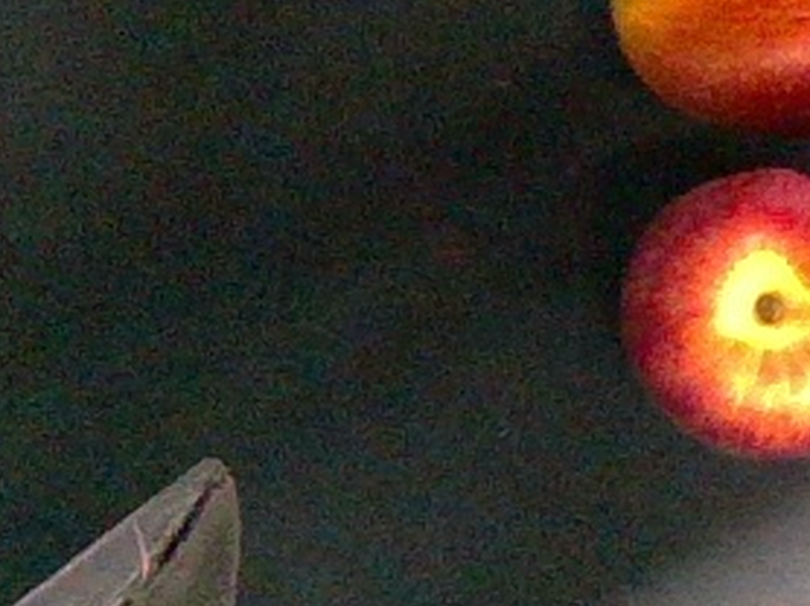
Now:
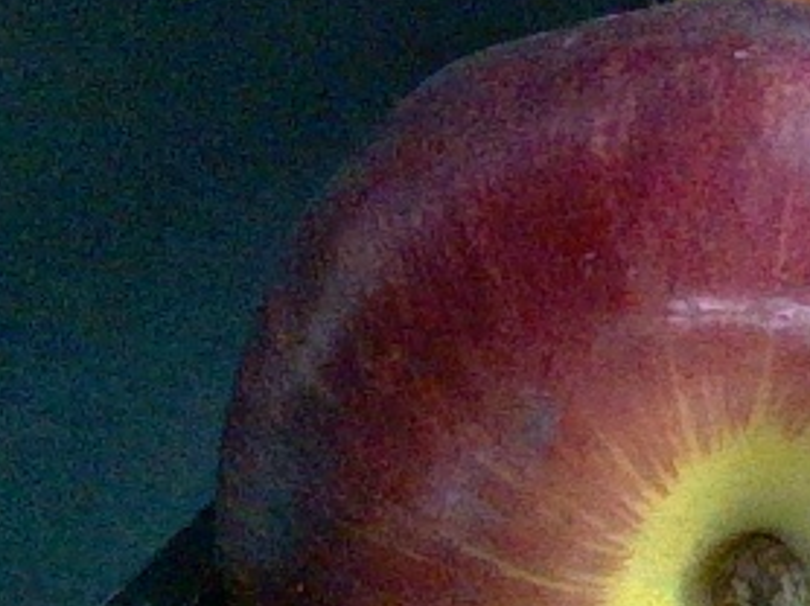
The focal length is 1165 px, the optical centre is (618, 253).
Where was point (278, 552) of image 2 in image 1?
on the gripper
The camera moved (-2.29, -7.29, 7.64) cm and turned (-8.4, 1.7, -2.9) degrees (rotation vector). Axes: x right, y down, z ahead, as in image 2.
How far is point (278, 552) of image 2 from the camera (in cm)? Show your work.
In image 1: it moves with the camera, so can't triangulate
Depth ≈ 7.3 cm
